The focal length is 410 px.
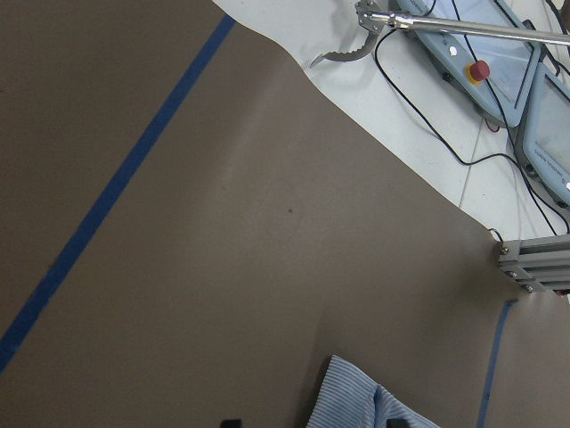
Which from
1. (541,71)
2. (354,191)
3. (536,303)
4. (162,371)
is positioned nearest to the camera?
(162,371)

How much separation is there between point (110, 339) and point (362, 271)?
20.7 cm

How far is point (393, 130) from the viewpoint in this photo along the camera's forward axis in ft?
1.851

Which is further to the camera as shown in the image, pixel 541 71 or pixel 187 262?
pixel 541 71

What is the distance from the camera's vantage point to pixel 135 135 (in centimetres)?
28.3

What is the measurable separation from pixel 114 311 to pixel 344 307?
7.08 inches

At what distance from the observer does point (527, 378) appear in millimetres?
453

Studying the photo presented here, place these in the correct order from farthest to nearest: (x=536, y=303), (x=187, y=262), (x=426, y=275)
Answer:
(x=536, y=303), (x=426, y=275), (x=187, y=262)

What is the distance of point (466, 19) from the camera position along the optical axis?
64.8cm

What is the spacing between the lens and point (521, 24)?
2.394ft

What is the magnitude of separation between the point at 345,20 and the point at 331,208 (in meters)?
0.324

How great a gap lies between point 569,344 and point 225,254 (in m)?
0.461

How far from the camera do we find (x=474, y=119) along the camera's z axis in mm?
663

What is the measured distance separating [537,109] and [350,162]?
1.677 feet

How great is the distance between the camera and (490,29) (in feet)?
2.040

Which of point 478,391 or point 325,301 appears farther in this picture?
point 478,391

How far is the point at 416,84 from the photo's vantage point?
607 millimetres

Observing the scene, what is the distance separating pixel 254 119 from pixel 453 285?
259 mm

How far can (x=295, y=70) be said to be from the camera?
1.186 feet

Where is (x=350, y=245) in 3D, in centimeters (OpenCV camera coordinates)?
(5.7, 2.5, 36.1)

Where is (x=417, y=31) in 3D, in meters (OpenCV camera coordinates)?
(0.185, -0.260, 0.582)

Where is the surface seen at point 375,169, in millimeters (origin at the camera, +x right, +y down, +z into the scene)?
(85, -44, 391)

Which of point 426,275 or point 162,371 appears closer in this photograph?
point 162,371
